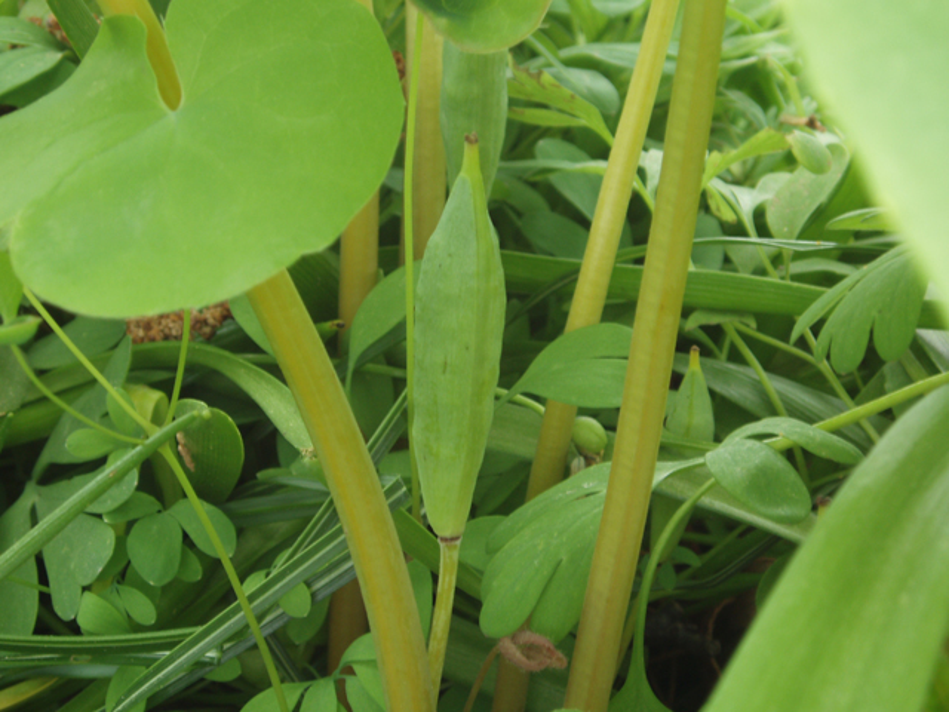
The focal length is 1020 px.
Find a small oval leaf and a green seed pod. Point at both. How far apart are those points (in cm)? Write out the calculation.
Small oval leaf: at (802, 438), depth ≈ 13.1 cm
Green seed pod: at (457, 349), depth ≈ 11.6 cm
Offset across the image ≈ 4.5 cm
Depth offset = 13.1 − 11.6 = 1.5 cm
Straight-line distance = √(offset across the image² + depth offset²) = √(4.5² + 1.5²) = 4.7 cm
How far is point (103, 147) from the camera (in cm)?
9.5
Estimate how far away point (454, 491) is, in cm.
12.1
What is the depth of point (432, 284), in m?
0.117
